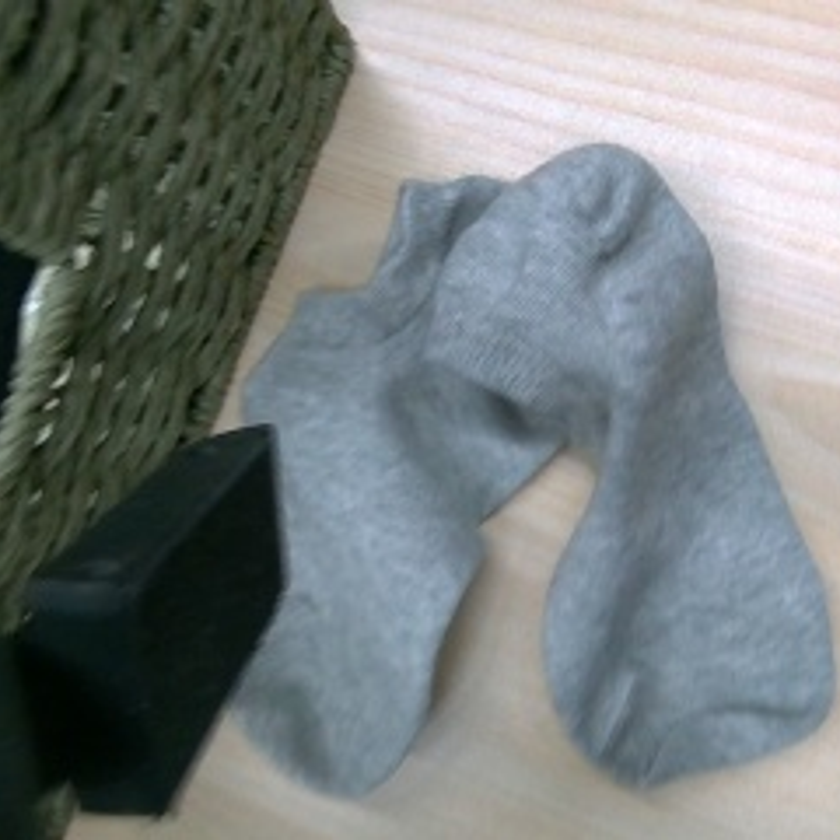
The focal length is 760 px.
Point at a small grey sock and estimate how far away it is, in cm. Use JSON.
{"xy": [687, 621], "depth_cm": 18.6}
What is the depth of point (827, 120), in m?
0.191
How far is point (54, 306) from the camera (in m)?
0.136
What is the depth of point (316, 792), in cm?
19.6
